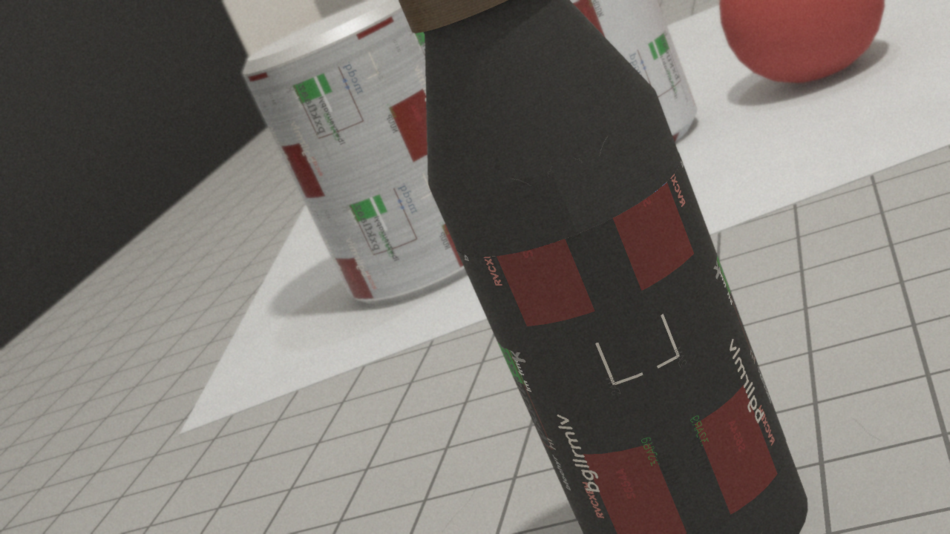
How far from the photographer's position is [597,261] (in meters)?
0.220

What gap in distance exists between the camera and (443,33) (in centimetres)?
22.1

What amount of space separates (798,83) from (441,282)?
0.192 meters

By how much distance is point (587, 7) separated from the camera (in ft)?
1.663

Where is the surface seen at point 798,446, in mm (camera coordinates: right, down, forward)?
(75, 41, 278)

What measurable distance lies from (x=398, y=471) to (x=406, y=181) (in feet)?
0.490

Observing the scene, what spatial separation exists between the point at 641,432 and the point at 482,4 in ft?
0.282

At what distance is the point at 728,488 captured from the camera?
0.777 ft

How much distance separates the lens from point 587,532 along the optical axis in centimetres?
25.5

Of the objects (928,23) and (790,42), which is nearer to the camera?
(790,42)

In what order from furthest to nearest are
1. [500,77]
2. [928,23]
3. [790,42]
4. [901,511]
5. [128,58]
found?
[128,58] > [928,23] > [790,42] > [901,511] > [500,77]

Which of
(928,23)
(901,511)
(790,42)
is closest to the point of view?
(901,511)

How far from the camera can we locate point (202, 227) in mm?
800

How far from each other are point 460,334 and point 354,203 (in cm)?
7.6

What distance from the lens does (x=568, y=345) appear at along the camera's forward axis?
0.227 m

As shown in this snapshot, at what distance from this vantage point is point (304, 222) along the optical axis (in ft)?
2.256

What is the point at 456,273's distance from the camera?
48.2 cm

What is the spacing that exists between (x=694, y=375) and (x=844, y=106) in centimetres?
29.3

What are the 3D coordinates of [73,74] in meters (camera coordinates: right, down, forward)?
(-0.361, -0.174, 1.089)

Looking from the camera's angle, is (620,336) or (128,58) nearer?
(620,336)

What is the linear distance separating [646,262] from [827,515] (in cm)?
7.3

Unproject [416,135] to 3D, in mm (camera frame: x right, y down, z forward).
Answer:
(-23, -51, 467)
